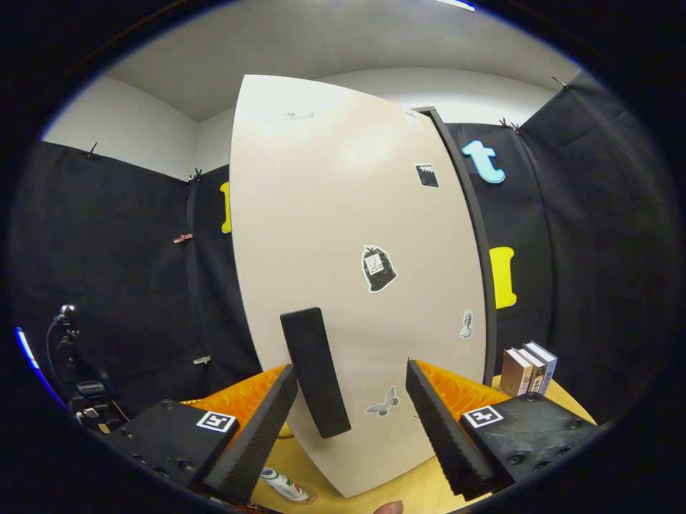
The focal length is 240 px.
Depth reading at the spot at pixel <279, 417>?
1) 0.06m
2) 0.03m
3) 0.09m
3) 0.09m
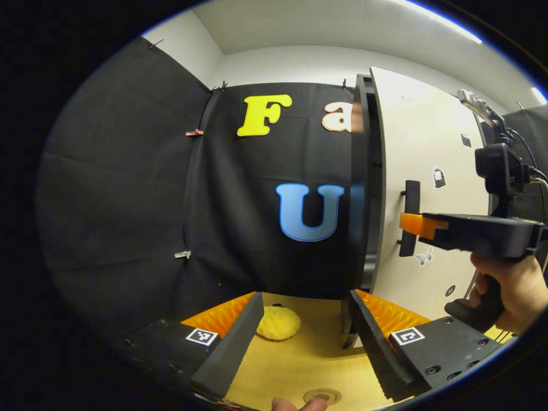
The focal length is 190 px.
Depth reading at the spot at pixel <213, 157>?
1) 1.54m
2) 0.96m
2) 0.96m
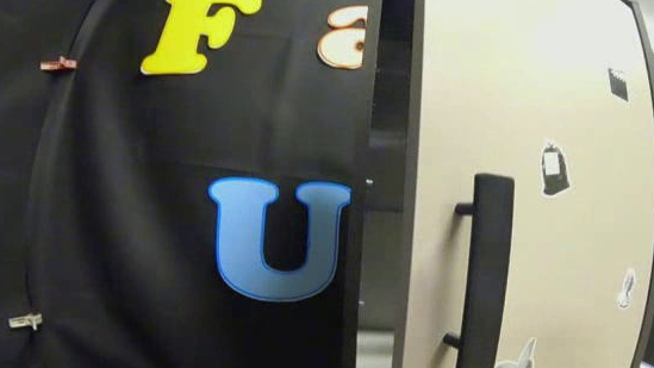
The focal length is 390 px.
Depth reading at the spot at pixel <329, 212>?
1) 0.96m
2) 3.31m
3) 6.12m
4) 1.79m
1) 0.96m
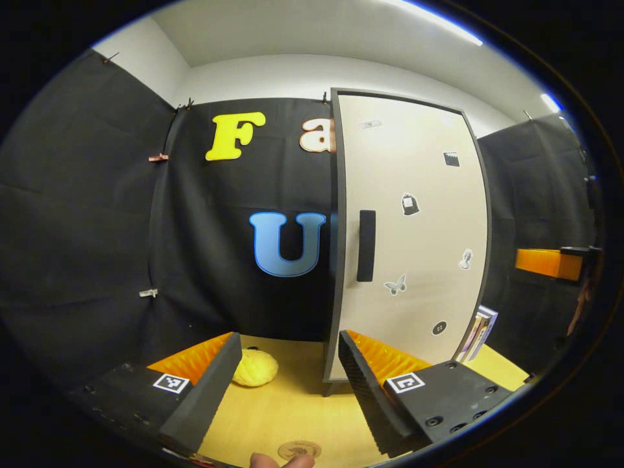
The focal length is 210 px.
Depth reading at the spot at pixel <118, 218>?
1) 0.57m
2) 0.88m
1) 0.57m
